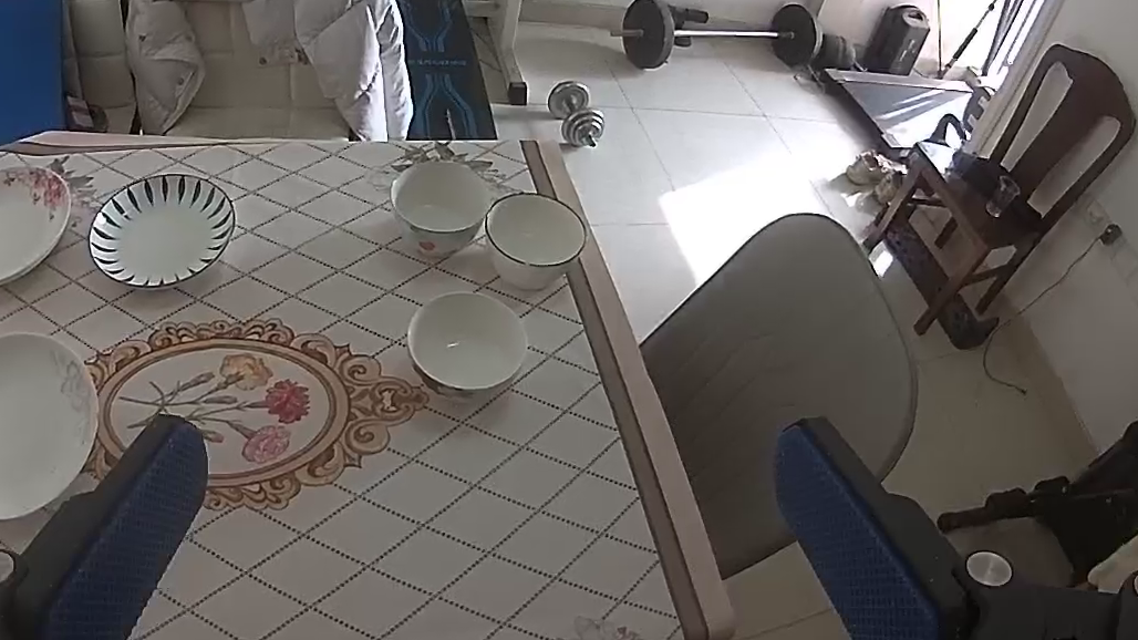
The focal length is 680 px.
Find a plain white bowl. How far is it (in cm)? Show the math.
Location: (467, 340)
Edge pixels: (407, 344), (527, 344)
Span in the image = 527 − 407 = 120 px
True span ≈ 11.9 cm
Depth = focal length × true span ÷ span in the image = 680 × 11.9 ÷ 120 = 67.4 cm
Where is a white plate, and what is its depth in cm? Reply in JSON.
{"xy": [11, 414], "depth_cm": 55.0}
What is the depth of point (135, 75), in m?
1.330
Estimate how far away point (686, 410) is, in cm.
93.2
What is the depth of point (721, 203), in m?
2.100
